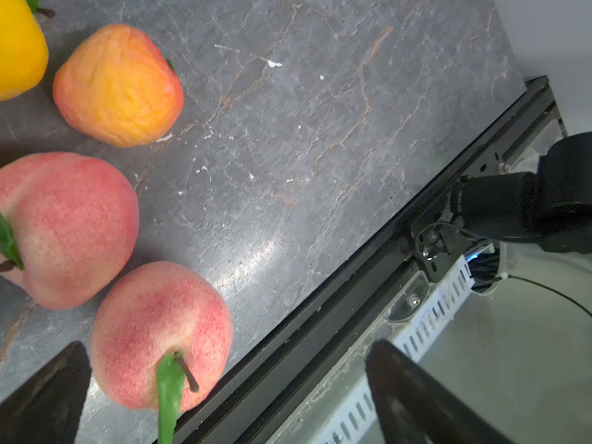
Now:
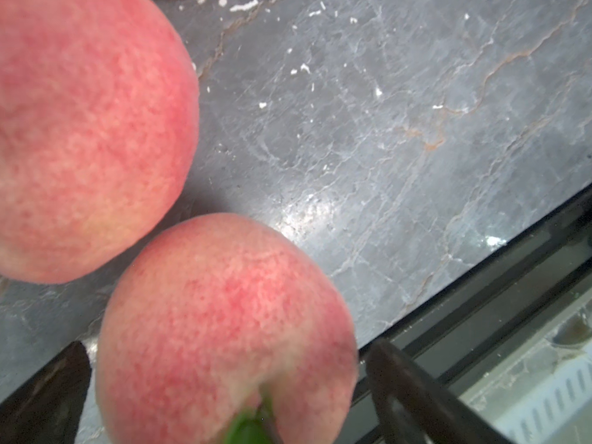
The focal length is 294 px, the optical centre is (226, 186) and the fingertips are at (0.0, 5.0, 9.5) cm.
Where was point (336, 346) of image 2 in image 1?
[214, 320]
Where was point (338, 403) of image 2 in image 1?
[217, 349]
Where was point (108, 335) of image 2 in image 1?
[97, 330]
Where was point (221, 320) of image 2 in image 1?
[153, 310]
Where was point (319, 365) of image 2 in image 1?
[205, 329]
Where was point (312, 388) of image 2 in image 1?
[202, 342]
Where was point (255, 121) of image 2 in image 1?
[176, 202]
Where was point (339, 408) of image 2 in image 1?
[219, 352]
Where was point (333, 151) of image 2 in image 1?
[227, 215]
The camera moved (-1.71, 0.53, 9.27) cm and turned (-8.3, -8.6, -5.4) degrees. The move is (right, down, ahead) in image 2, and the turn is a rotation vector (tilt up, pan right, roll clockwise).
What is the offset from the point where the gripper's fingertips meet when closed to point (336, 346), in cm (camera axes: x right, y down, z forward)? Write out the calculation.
Match in image 1: (214, 320)
Lens distortion: small
Corrected for the turn = (214, 320) rotated by (8.3, 8.6, 5.4) degrees = (248, 272)
Parallax in x = 248 - 336 = -88 px
Pixels from centre = 248 - 226 = 22 px
Depth = (focal length * move right - pixels from centre * move ahead) / parallax = (294 * (-1.71) - 22 * 9.27) / (-88) = (-502.74 - 203.94) / (-88) = -706.68 / (-88) = 8.0 cm
Right of the camera ~ 3.0 cm
Down from the camera ~ 4.1 cm
From the fingertips = (right, down, depth) - fingertips = (3.0, 4.1, 8.0) - (0.0, 5.0, 9.5) = (3.0, -0.9, -1.5) cm
Between the fingers? maybe
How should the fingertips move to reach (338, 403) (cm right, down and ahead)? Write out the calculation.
Match in image 1: (217, 349)
Lens distortion: small
Corrected for the turn = (217, 349) rotated by (8.3, 8.6, 5.4) degrees = (248, 298)
Parallax in y = 298 - 403 = -105 px
Pixels from centre = 298 - 186 = 112 px
Depth = (focal length * move down - pixels from centre * move ahead) / parallax = (294 * 0.53 - 112 * 9.27) / (-105) = (155.82 - 1038.24) / (-105) = -882.42 / (-105) = 8.4 cm
Right of the camera ~ 3.2 cm
Down from the camera ~ 5.8 cm
From the fingertips = (right, down, depth) - fingertips = (3.2, 5.8, 8.4) - (0.0, 5.0, 9.5) = (3.2, 0.8, -1.1) cm
Between the fingers? maybe
